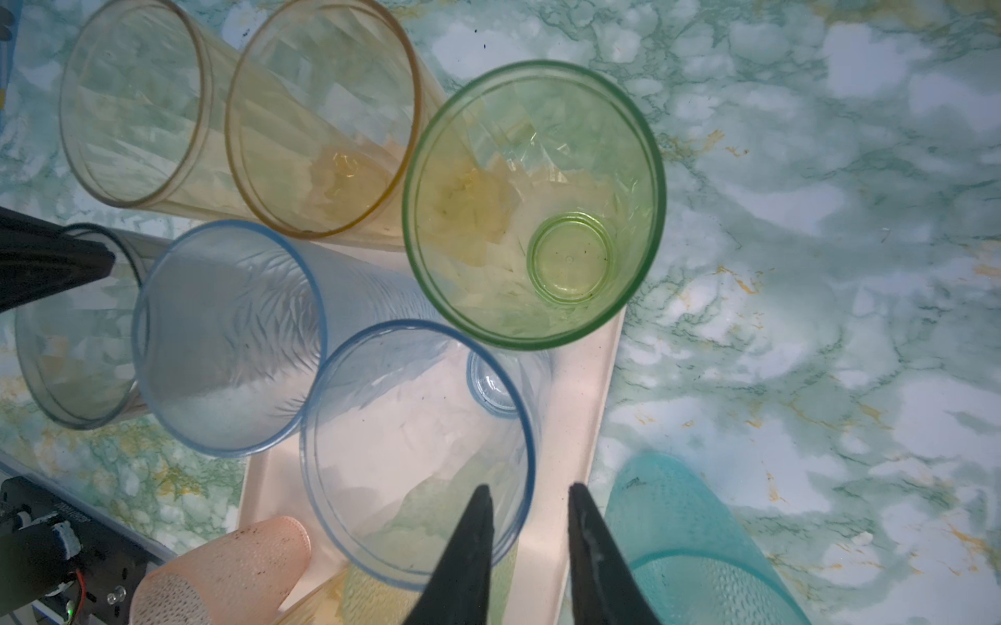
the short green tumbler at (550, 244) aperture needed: 8.2 cm.
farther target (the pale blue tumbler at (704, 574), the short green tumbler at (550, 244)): The short green tumbler.
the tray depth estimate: 24.3 cm.
